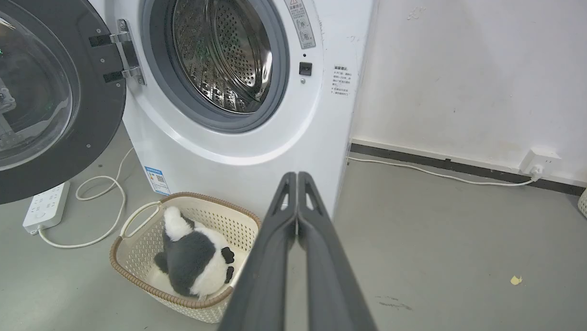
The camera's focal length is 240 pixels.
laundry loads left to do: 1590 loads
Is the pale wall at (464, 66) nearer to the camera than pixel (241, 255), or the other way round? Pixel (241, 255)
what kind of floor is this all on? it's a plain, smooth grey floor.
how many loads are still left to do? 1590 loads
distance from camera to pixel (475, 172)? 93.6 cm
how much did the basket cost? can't tell from a photo
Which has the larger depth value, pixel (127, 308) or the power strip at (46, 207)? The power strip at (46, 207)
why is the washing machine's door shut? it isn't shut, the round door is swung wide open.
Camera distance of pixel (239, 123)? 53.3 cm
